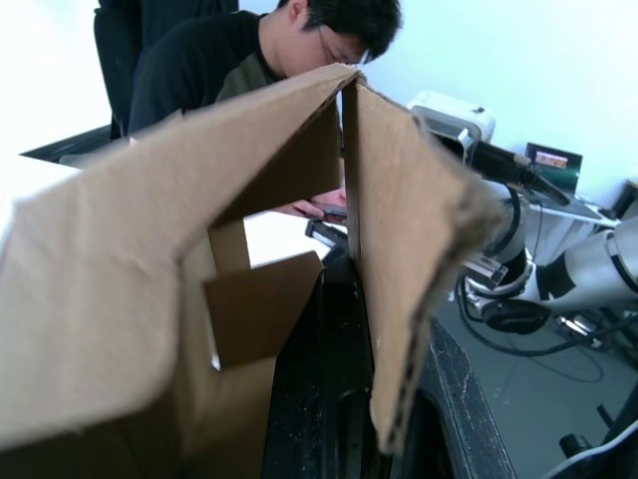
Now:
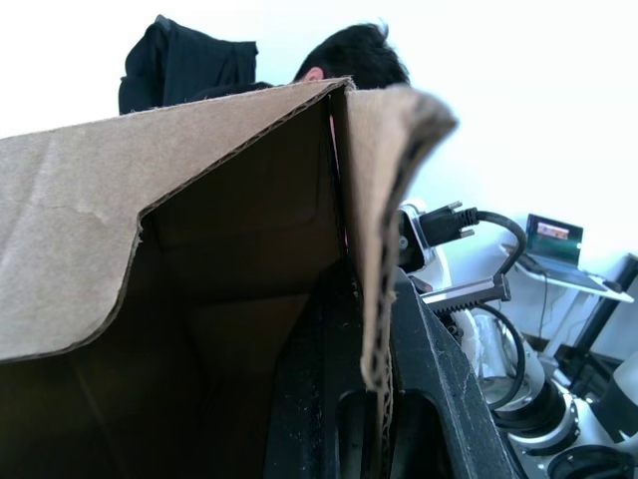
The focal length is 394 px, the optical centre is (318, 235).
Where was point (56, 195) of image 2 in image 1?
moved
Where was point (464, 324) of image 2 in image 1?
hidden
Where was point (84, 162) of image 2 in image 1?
moved
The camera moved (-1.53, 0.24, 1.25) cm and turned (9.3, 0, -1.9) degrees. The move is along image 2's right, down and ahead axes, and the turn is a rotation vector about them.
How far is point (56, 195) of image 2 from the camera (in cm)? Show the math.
In image 1: it moved, so can't triangulate
Depth ~ 6.3 cm
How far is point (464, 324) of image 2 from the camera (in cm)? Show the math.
In image 1: hidden, so can't triangulate
Depth ~ 29.5 cm
